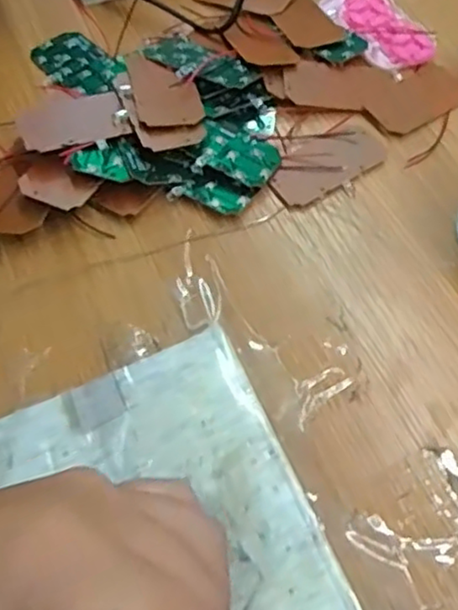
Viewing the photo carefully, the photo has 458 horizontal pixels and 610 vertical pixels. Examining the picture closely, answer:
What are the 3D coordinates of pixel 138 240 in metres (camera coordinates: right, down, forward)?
(-0.048, -0.037, 0.372)

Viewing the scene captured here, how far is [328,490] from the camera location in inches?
11.81

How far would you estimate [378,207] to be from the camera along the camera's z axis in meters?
0.372

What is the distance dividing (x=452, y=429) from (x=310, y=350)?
0.257 ft

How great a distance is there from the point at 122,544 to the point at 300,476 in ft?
0.462

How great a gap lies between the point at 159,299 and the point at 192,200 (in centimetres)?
6.3

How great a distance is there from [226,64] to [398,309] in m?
0.191

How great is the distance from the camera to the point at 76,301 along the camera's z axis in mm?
354

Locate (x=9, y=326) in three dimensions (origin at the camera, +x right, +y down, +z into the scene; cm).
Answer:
(-10.6, 0.9, 34.8)

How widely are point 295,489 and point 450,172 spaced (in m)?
0.210

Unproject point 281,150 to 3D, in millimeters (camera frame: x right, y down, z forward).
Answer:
(33, -95, 394)

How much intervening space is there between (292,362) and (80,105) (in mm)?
202

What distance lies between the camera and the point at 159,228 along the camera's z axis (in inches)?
14.79

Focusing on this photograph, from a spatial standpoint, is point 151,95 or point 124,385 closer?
point 124,385

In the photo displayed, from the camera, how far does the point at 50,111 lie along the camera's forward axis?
1.333 feet

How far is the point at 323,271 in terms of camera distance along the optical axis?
0.358 m

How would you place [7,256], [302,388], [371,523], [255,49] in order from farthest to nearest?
[255,49]
[7,256]
[302,388]
[371,523]

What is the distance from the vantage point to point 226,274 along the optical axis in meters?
0.359

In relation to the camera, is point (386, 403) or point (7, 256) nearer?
point (386, 403)

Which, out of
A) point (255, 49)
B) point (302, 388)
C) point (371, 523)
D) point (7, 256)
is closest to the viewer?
point (371, 523)

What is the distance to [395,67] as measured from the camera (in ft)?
1.385

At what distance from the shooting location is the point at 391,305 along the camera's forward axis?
0.341 m
